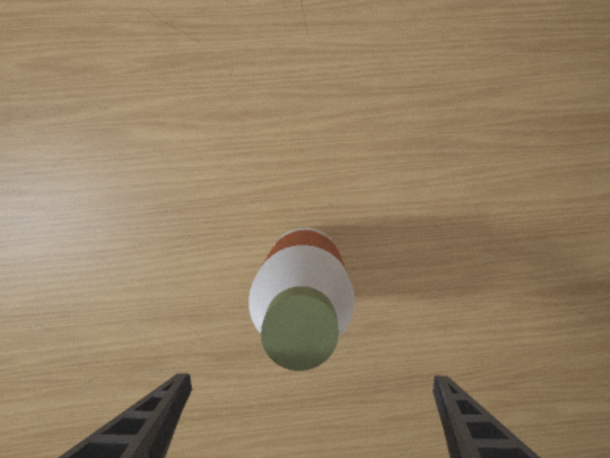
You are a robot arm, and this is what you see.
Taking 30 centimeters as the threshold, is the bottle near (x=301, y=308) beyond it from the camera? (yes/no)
No.
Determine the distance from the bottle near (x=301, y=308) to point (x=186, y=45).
20.5 centimeters.
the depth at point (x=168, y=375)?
29.2 centimeters.
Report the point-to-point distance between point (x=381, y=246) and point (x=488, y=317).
9.6 centimeters.
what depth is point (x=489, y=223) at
27.5 centimeters.
